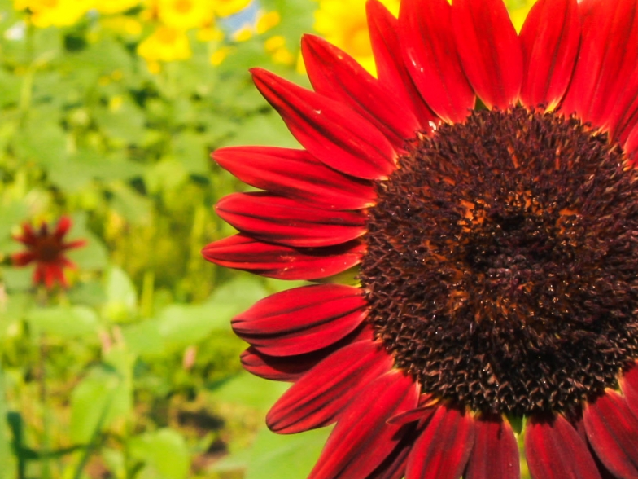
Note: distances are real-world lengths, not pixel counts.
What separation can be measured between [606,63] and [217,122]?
11.2 feet

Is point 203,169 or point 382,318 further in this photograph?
point 203,169

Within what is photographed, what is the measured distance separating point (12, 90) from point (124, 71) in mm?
741

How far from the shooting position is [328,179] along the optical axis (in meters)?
0.86

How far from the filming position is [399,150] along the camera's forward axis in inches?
34.4

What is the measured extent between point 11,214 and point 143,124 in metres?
1.31

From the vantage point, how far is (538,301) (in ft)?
2.56

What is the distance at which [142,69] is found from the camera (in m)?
4.35

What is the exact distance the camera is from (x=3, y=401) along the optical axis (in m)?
1.87

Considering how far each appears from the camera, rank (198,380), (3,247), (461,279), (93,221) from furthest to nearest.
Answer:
(93,221), (198,380), (3,247), (461,279)

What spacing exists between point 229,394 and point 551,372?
104cm

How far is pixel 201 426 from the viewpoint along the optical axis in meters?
3.45

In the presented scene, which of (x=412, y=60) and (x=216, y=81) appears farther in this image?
(x=216, y=81)

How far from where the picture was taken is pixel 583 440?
82cm

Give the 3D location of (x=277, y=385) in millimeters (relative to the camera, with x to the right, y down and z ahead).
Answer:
(-72, 249, 1832)

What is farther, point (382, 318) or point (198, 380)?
point (198, 380)

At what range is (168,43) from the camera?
5.12 metres

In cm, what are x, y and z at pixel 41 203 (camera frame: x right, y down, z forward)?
(-94, -12, 356)

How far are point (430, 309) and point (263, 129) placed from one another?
1274 millimetres

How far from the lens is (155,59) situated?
509cm

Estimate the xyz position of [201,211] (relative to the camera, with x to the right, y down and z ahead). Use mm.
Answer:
(-474, -113, 4273)

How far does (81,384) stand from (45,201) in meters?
1.70

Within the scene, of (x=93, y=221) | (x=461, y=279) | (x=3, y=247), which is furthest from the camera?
(x=93, y=221)
